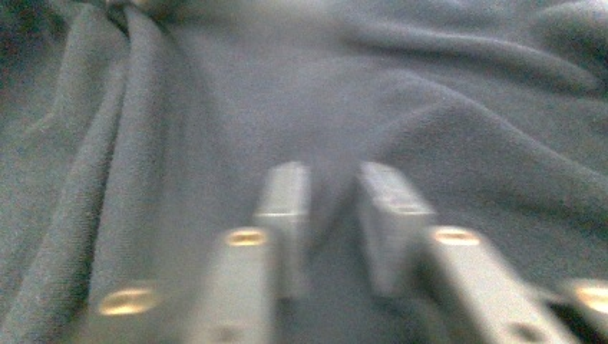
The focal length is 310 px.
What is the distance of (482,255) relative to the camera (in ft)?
0.23

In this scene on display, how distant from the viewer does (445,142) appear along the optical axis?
0.14 m

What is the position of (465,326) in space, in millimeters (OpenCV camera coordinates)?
(31, 29, 59)

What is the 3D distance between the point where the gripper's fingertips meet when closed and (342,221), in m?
0.02

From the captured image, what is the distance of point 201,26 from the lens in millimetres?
203

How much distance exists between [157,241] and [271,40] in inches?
5.44

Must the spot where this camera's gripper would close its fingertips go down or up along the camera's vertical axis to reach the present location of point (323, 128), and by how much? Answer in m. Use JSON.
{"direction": "up", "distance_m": 0.029}

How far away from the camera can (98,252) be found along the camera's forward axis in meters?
0.12

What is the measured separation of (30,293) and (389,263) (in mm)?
120

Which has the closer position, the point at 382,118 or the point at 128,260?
the point at 128,260

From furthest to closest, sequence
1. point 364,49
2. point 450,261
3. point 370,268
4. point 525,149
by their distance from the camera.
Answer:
point 364,49
point 525,149
point 370,268
point 450,261

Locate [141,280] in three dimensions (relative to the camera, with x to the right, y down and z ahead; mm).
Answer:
(-59, 39, 112)

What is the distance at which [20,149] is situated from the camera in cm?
16.7

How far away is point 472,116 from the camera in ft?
0.49

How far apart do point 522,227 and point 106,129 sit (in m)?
0.20

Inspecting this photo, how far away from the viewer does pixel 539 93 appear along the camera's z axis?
6.71 inches

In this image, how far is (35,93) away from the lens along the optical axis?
183mm

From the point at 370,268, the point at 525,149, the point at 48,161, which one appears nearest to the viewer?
the point at 370,268

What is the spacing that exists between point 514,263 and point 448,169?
1.75 inches

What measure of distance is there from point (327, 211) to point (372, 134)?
0.184 ft

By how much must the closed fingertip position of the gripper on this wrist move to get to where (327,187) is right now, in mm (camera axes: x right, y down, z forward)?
(1, 0, 20)

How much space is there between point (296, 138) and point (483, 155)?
3.43 inches

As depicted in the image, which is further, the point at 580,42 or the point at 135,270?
the point at 580,42

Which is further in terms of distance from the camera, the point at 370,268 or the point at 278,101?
the point at 278,101

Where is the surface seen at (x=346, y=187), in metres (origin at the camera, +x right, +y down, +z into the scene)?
(0.018, 0.007, 0.131)

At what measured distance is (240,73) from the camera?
0.19 m

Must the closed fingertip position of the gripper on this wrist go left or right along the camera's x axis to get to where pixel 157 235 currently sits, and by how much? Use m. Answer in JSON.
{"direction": "left", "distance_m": 0.070}
